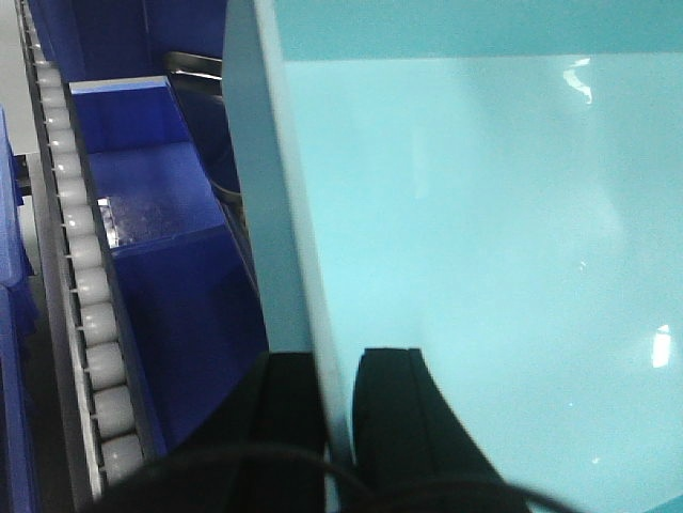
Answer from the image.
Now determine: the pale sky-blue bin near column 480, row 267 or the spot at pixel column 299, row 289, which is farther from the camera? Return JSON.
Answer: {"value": "pale sky-blue bin near column 480, row 267"}
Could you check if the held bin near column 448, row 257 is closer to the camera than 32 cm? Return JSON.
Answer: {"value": true}
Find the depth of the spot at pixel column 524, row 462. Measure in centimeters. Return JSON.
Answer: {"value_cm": 19.9}
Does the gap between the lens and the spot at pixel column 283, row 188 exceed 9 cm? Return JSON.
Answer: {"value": true}
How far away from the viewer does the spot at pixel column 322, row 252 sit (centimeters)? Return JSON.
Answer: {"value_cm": 20.3}
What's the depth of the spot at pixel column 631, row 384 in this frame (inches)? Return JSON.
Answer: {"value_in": 8.9}
